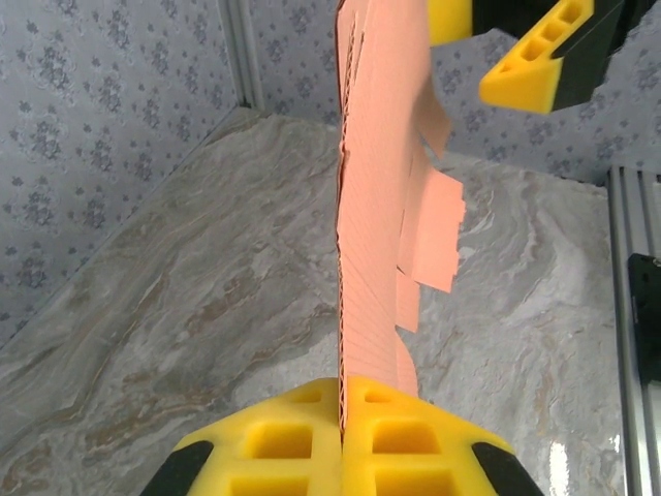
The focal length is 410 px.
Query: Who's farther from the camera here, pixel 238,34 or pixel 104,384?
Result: pixel 238,34
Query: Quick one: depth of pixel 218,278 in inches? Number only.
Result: 22.3
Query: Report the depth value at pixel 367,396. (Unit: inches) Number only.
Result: 3.2
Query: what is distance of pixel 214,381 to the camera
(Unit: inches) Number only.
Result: 18.5
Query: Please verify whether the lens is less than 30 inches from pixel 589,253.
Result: Yep.
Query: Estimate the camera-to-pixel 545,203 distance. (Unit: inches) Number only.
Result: 25.9
